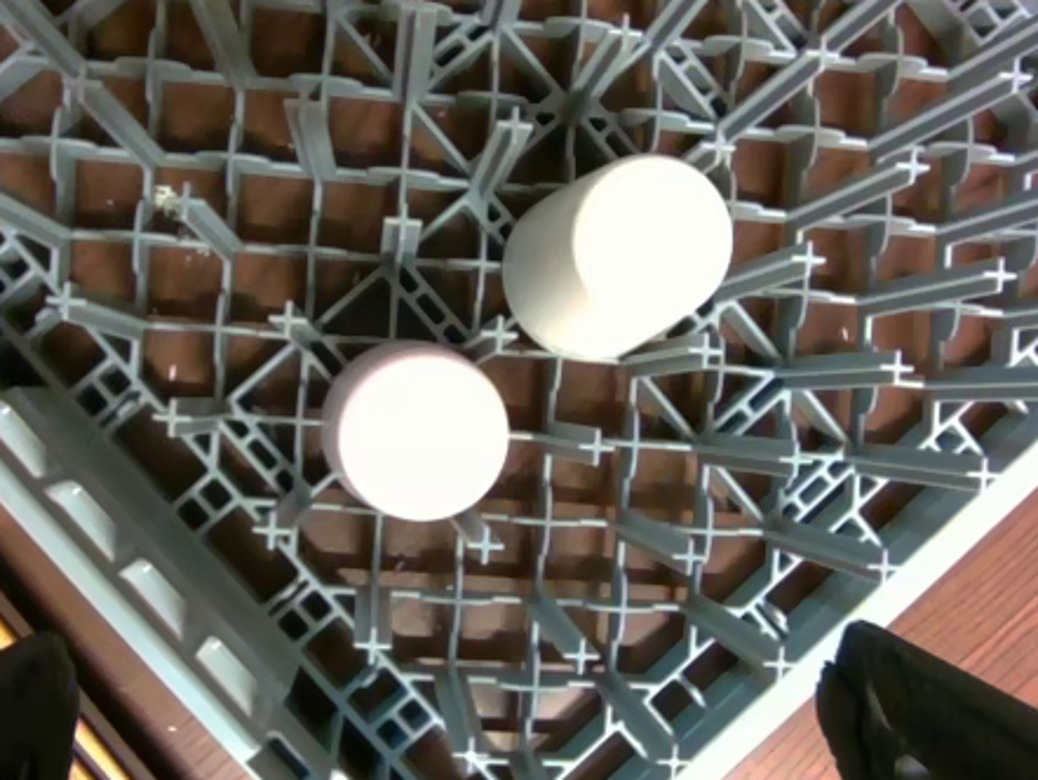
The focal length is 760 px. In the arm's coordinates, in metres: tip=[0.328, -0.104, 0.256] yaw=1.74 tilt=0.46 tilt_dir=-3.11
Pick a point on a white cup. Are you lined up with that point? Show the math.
White cup: at (618, 245)
Going straight down, the gripper lands at: (399, 509)
Gap right in the image: about 0.071 m
Gap up in the image: about 0.099 m
Image right, in the arm's axes = (cos(yaw), sin(yaw)) = (cos(1.74), sin(1.74)) = (-0.168, 0.986)
Image up, in the arm's axes = (-sin(yaw), cos(yaw)) = (-0.986, -0.168)
Move = gap right * image right + gap up * image up = 0.071 * (-0.168, 0.986) + 0.099 * (-0.986, -0.168) = (-0.110, 0.053) m
Target = tip + move = (0.328, -0.104) + (-0.110, 0.053) = (0.218, -0.051) m
Length of the move = sqrt((-0.110)^2 + 0.053^2) = 0.122 m
Lined up (within 0.02 m)? 0.122 >= 0.02, so no
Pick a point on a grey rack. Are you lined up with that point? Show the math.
Grey rack: at (1010, 175)
Going straight down, the gripper lands at: (399, 509)
Gap right in the image: about 0.295 m
Gap up in the image: about 0.164 m
Image right, in the arm's axes = (cos(yaw), sin(yaw)) = (cos(1.74), sin(1.74)) = (-0.168, 0.986)
Image up, in the arm's axes = (-sin(yaw), cos(yaw)) = (-0.986, -0.168)
Move = gap right * image right + gap up * image up = 0.295 * (-0.168, 0.986) + 0.164 * (-0.986, -0.168) = (-0.211, 0.263) m
Target = tip + move = (0.328, -0.104) + (-0.211, 0.263) = (0.117, 0.159) m
Length of the move = sqrt((-0.211)^2 + 0.263^2) = 0.337 m
Lined up (within 0.02 m)? 0.337 >= 0.02, so no
